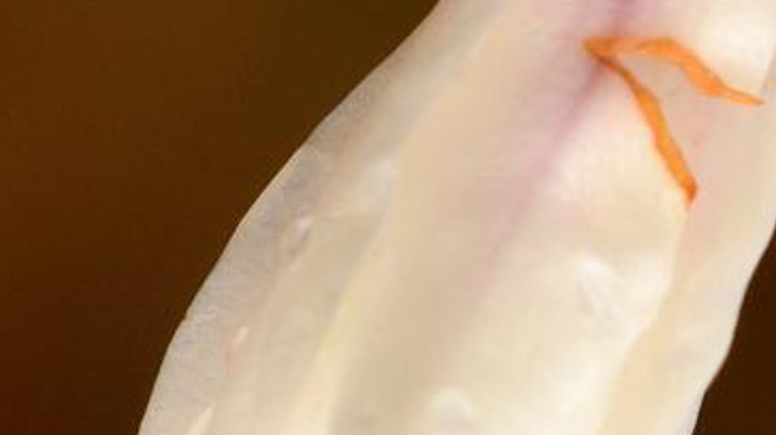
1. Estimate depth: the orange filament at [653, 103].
6.7 inches
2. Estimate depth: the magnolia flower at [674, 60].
6.7 inches
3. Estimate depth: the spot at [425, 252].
6.5 inches
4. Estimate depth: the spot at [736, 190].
6.8 inches
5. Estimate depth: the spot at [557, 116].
6.6 inches
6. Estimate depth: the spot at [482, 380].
6.4 inches
